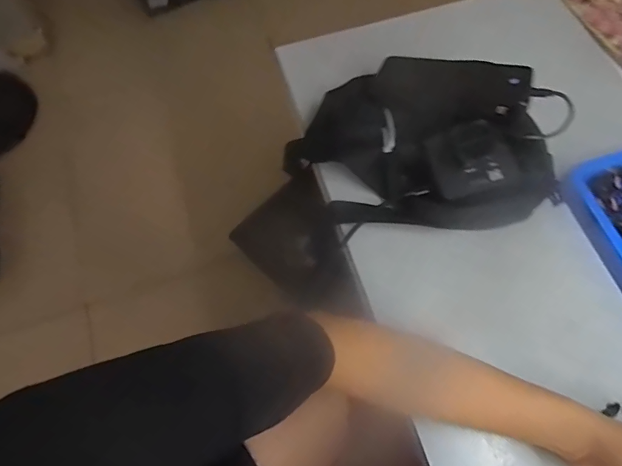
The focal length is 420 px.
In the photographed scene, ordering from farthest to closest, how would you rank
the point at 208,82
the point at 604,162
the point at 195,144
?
the point at 195,144, the point at 208,82, the point at 604,162

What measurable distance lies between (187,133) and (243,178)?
0.362m

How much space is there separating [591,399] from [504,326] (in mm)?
96

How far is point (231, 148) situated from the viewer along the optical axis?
2.136 m

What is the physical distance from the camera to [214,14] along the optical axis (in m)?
1.647

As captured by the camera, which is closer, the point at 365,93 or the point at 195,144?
the point at 365,93

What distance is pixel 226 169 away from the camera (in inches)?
84.09

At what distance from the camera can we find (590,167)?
45.8 centimetres

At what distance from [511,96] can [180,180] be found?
1.813 meters

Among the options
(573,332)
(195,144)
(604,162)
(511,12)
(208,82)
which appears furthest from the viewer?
(195,144)

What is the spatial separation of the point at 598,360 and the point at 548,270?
0.309ft

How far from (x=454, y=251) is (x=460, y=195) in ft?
0.217

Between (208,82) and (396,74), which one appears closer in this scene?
(396,74)

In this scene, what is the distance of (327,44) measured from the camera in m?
0.559

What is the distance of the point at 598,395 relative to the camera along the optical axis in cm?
39.3

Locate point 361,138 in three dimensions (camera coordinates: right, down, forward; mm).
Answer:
(55, -104, 462)

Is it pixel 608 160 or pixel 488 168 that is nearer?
pixel 488 168

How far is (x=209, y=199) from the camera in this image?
6.971 ft

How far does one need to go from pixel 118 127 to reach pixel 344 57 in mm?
1384

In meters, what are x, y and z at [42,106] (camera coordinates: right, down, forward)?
(-0.939, -0.443, 1.468)

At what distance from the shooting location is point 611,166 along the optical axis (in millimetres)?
460

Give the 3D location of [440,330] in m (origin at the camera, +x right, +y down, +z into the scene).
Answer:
(0.142, 0.107, 0.460)

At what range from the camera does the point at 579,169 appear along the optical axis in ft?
1.498
